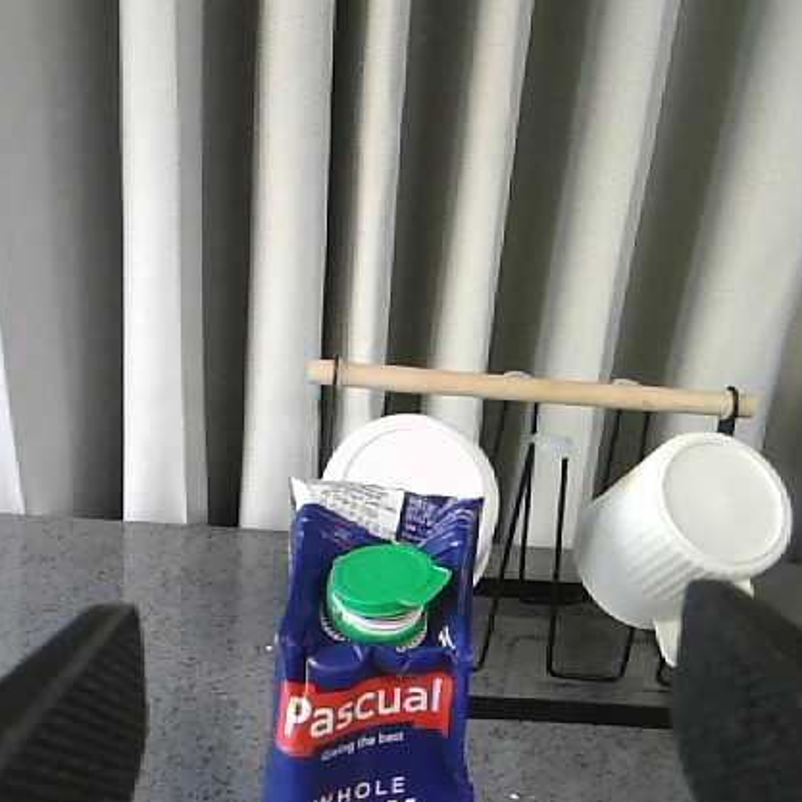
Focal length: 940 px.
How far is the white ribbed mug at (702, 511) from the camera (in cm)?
49.8
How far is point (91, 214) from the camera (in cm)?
63.4
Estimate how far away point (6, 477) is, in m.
0.661
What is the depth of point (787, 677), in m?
0.087
